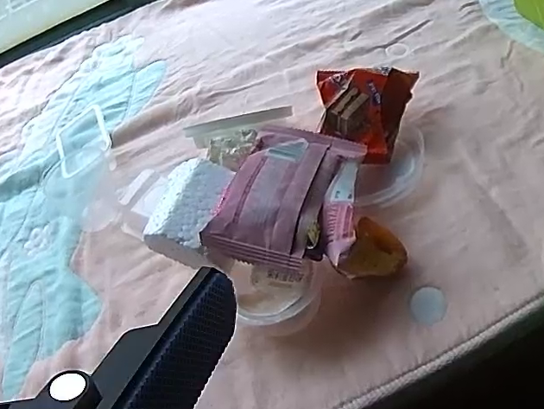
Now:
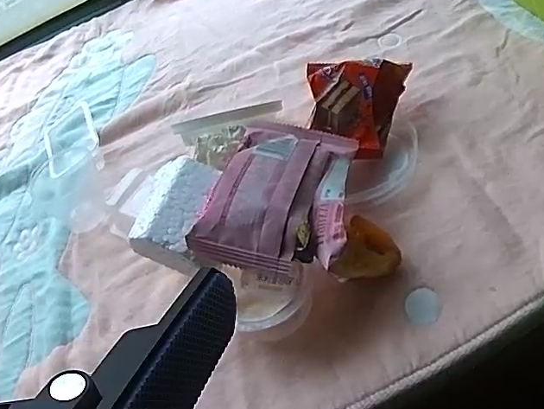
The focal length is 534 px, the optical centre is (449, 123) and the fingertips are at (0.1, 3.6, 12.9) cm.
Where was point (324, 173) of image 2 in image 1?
[334, 176]
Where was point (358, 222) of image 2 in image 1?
[366, 223]
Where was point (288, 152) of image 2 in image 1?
[300, 155]
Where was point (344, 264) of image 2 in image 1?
[352, 262]
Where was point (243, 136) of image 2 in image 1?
[255, 139]
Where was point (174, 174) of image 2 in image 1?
[188, 174]
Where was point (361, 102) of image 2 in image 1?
[370, 108]
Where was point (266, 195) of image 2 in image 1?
[278, 195]
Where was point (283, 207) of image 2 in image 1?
[295, 207]
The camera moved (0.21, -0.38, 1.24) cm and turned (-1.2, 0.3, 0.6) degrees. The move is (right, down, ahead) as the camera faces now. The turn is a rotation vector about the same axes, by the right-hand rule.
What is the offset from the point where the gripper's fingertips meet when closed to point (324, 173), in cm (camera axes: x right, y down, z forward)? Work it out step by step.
Match in image 1: (334, 176)
Lens distortion: small
Corrected for the turn = (334, 176) rotated by (1.2, -0.3, -0.6) degrees = (332, 166)
Shift in x = 332 - 324 = 8 px, too small to triangulate
Estimated depth ≈ 31.9 cm
Right of the camera ≈ -7.7 cm
Down from the camera ≈ 3.1 cm
Offset = (right, down, depth) - fingertips = (-7.7, 3.1, 31.9) - (0.1, 3.6, 12.9) = (-7.8, -0.5, 19.0) cm
Between the fingers? no
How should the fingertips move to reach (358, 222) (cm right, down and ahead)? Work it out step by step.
Match in image 1: (366, 223)
Lens distortion: small
Corrected for the turn = (366, 223) rotated by (1.2, -0.3, -0.6) degrees = (364, 212)
Shift in y = 212 - 222 = -10 px
Pixels from centre = 212 - 123 = 89 px
Depth = (focal length · move down - pixels from centre · move ahead) / shift = (534 · (-0.38) - 89 · 1.24) / (-10) = (-202.92 - 110.36) / (-10) = -313.28 / (-10) = 31.3 cm
Right of the camera ≈ -5.5 cm
Down from the camera ≈ 6.0 cm
Offset = (right, down, depth) - fingertips = (-5.5, 6.0, 31.3) - (0.1, 3.6, 12.9) = (-5.6, 2.4, 18.4) cm
Between the fingers? no
